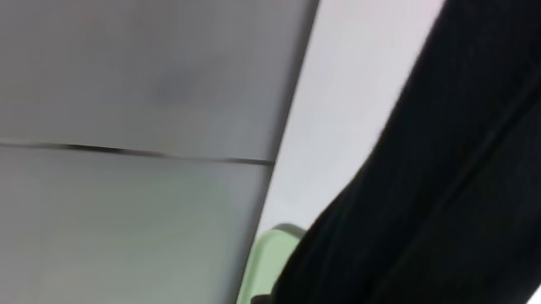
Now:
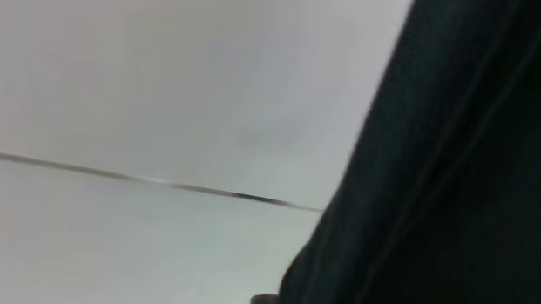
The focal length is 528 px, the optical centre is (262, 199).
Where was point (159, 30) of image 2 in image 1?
out of view
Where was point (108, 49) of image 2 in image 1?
out of view
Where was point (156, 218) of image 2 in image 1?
out of view
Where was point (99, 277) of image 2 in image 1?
out of view
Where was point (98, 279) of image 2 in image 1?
out of view
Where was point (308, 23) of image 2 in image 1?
out of view
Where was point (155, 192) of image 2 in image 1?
out of view
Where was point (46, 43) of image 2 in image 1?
out of view
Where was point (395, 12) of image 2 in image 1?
out of view
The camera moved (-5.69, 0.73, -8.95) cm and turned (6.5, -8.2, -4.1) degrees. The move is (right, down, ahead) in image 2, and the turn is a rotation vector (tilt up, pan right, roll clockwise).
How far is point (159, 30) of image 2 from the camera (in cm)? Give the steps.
In image 1: out of view, so can't triangulate
Estimated depth: about 44.5 cm
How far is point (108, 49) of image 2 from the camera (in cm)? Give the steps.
In image 1: out of view, so can't triangulate
Estimated depth: about 45.1 cm
